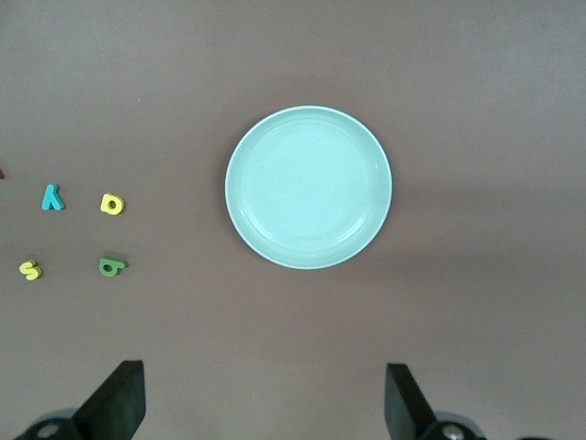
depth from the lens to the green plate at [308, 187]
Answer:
0.511 m
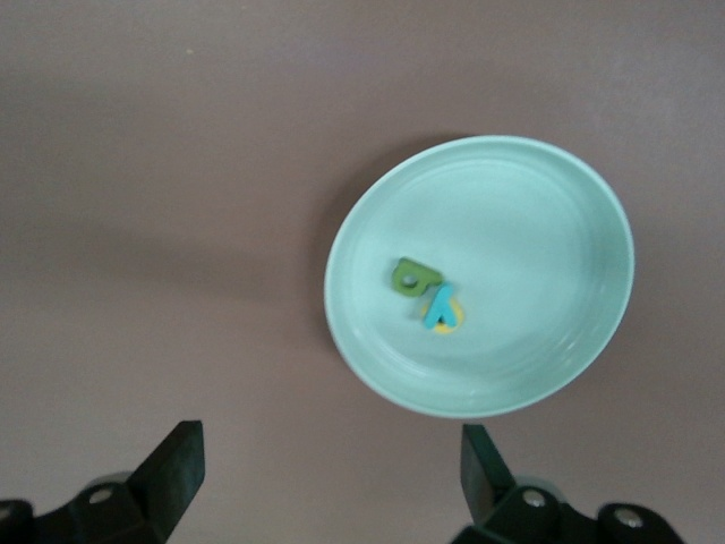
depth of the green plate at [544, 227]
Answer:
0.288 m
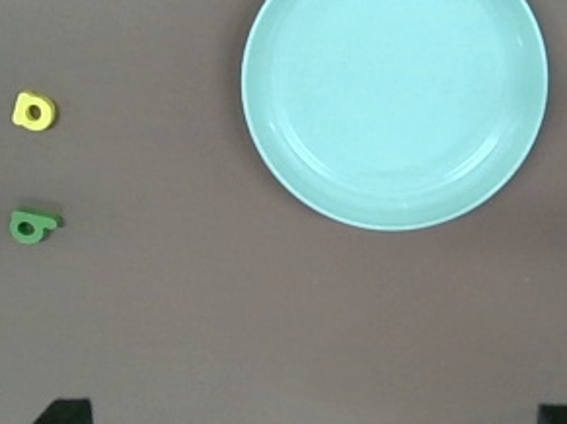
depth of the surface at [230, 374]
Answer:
0.604 m
